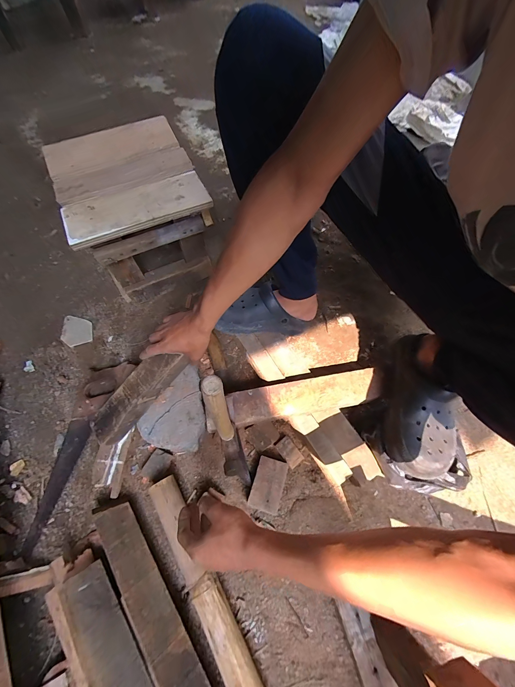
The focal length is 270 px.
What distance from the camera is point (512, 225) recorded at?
8.14 inches

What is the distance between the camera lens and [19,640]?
1.472 feet

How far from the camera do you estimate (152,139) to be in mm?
598

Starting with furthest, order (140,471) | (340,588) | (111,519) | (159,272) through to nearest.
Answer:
(159,272)
(140,471)
(111,519)
(340,588)

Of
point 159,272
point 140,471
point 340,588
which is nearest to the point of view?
point 340,588

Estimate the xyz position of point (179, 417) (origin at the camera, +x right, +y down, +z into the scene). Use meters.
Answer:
(-0.157, 0.149, 0.542)

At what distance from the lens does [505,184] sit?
192mm

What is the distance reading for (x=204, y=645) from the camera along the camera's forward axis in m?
0.459

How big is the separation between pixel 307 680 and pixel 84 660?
352 millimetres

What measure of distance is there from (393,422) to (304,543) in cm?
28.1

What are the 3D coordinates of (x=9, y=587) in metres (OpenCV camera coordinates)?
(-0.420, 0.413, 0.454)

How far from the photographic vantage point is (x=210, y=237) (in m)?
0.860

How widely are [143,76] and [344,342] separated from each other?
1508mm

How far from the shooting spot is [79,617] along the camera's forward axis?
16.47 inches

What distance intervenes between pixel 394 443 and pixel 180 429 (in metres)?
0.397

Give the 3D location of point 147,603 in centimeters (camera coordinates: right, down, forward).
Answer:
(-18.1, 42.7, 44.1)

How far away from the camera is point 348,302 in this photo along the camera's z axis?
2.493 ft

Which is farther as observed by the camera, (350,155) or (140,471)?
(140,471)

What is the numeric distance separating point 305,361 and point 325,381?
0.391 feet

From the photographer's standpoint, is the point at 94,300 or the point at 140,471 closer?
the point at 140,471

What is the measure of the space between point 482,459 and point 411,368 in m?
0.283

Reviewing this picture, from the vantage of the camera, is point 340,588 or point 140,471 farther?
point 140,471

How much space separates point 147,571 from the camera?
0.464 m
